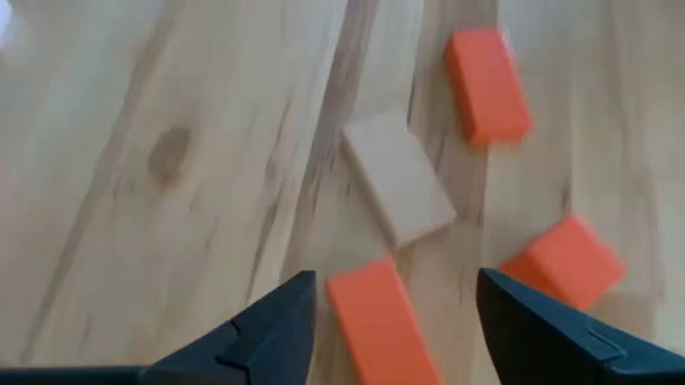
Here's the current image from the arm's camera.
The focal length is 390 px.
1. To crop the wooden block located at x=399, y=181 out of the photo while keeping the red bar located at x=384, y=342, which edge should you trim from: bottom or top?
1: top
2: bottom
1: top
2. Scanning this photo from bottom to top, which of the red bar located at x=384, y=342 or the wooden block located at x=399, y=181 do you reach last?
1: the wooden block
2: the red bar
1: the wooden block
